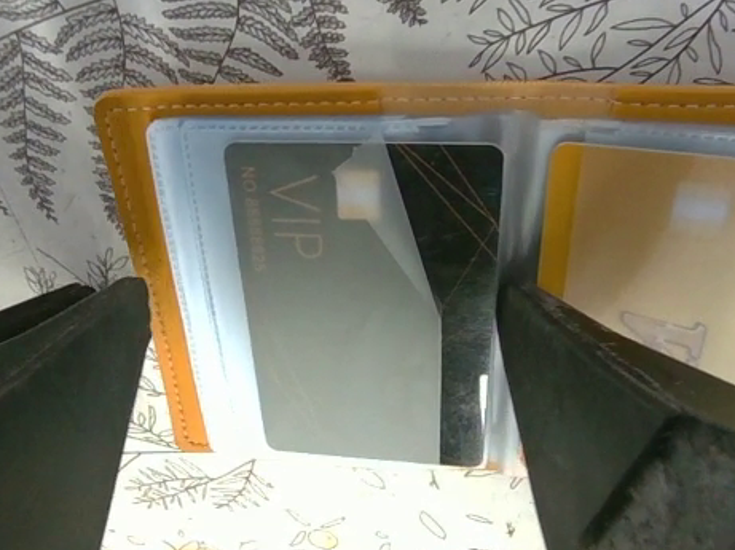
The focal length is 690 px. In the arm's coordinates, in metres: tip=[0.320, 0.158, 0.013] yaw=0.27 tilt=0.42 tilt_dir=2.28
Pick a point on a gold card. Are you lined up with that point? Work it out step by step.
Gold card: at (715, 252)
Where the gripper would land: (321, 296)
Offset right in the picture ~ 0.072 m
Offset up in the picture ~ 0.021 m
Picture right, in the arm's axes = (cos(yaw), sin(yaw)) = (cos(0.27), sin(0.27)) = (0.964, 0.267)
Picture up, in the arm's axes = (-sin(yaw), cos(yaw)) = (-0.267, 0.964)
Move = offset right * picture right + offset up * picture up = 0.072 * (0.964, 0.267) + 0.021 * (-0.267, 0.964) = (0.064, 0.039) m
Target = tip + move = (0.320, 0.158) + (0.064, 0.039) = (0.384, 0.197) m
Distance to move = sqrt(0.064**2 + 0.039**2) = 0.075 m
Lined up (within 0.02 m)? 0.075 >= 0.02, so no
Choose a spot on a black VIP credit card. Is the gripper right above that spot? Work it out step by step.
Black VIP credit card: at (362, 219)
Where the gripper would land: (321, 296)
Offset right in the picture ~ 0.009 m
Offset up in the picture ~ 0.021 m
Picture right, in the arm's axes = (cos(yaw), sin(yaw)) = (cos(0.27), sin(0.27)) = (0.964, 0.267)
Picture up, in the arm's axes = (-sin(yaw), cos(yaw)) = (-0.267, 0.964)
Move = offset right * picture right + offset up * picture up = 0.009 * (0.964, 0.267) + 0.021 * (-0.267, 0.964) = (0.003, 0.023) m
Target = tip + move = (0.320, 0.158) + (0.003, 0.023) = (0.323, 0.181) m
Distance to move = sqrt(0.003**2 + 0.023**2) = 0.023 m
Lined up (within 0.02 m)? 0.023 >= 0.02, so no
